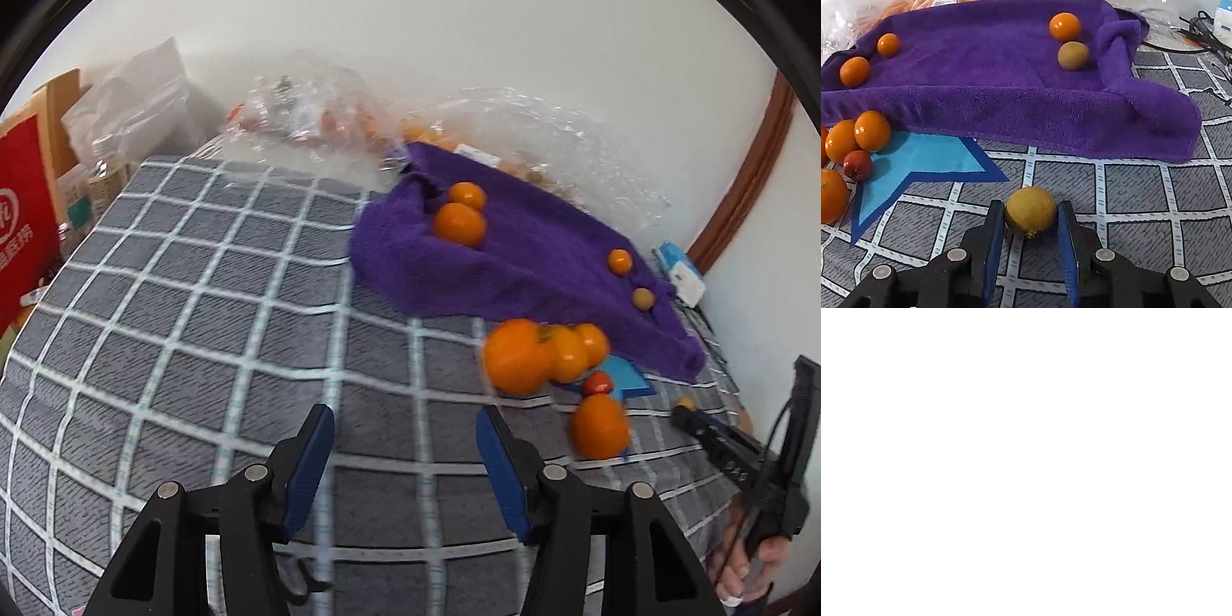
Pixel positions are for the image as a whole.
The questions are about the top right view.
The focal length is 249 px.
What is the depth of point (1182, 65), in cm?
20.9
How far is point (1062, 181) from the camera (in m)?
0.140
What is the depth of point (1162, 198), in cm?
12.5
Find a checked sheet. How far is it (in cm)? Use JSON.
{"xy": [1127, 204], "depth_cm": 12.6}
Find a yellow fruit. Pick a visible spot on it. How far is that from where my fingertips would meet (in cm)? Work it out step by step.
Where the fingertips would meet: at (1032, 213), depth ~ 12.9 cm
Yellow fruit: at (1031, 210), depth ~ 10.7 cm
Forward = object depth - fingertip depth = 10.7 - 12.9 = -2.2 cm
Right of the fingertips ~ -0.1 cm
Down from the fingertips ~ -0.8 cm
Distance = sqrt(forward**2 + right**2 + down**2) = sqrt((-2.2)**2 + (-0.1)**2 + (-0.8)**2) = 2.3 cm
